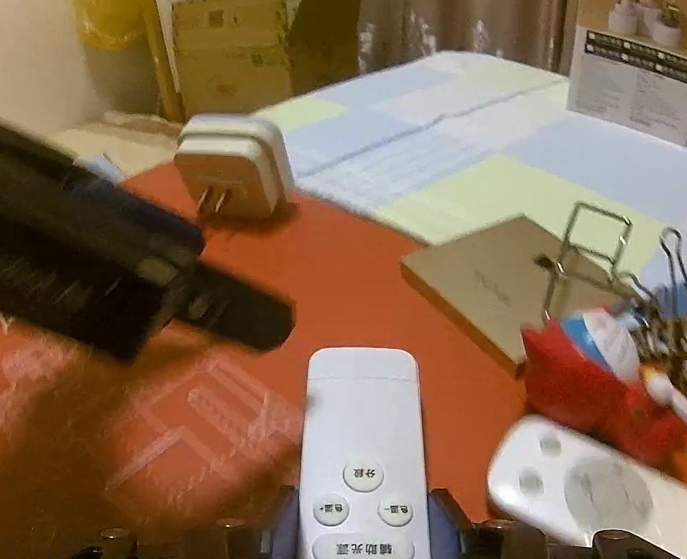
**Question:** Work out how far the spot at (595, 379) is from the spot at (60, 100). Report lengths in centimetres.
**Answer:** ~167.8 cm

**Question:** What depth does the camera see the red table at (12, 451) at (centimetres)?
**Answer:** ~17.5 cm

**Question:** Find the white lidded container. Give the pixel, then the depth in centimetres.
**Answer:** I can't find the white lidded container in this picture.

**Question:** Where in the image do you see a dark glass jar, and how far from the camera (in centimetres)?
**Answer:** The camera can't see the dark glass jar from here.

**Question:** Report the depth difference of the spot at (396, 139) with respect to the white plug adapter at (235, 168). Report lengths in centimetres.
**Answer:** ~11.7 cm

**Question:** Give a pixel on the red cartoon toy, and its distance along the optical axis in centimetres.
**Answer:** (606, 373), 15.2 cm

